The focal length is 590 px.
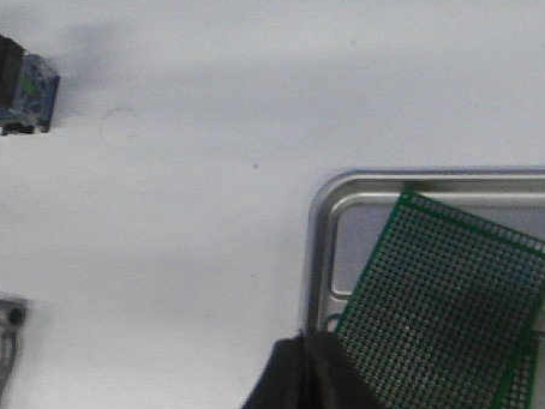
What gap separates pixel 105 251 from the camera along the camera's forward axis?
268mm

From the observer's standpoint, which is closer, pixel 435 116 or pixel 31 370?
pixel 435 116

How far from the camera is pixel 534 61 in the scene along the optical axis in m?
0.232

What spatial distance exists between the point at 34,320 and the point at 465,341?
0.605 feet

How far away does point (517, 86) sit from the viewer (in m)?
0.231

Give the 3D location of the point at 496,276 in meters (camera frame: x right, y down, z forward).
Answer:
(0.079, 0.025, 0.206)

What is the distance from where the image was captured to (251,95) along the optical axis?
27.1 cm

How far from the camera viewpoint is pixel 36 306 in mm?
270

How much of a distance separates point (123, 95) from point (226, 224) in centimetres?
9.3

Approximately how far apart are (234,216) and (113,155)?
7.3cm

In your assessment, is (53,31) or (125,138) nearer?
(125,138)

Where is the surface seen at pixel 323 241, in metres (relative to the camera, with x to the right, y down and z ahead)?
(0.020, 0.015, 0.231)

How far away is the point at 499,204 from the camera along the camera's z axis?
0.215m

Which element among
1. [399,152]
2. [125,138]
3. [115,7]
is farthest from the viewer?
[115,7]

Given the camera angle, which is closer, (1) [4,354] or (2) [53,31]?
(1) [4,354]

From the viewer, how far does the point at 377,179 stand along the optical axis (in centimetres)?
22.8

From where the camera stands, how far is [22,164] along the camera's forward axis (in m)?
0.301

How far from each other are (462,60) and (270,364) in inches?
7.27

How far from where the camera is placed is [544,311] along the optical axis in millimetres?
198

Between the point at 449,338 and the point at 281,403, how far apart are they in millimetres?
134

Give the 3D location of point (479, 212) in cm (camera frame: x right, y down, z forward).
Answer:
(7.7, 0.3, 21.7)

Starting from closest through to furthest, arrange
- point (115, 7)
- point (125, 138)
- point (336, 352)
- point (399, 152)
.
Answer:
1. point (336, 352)
2. point (399, 152)
3. point (125, 138)
4. point (115, 7)
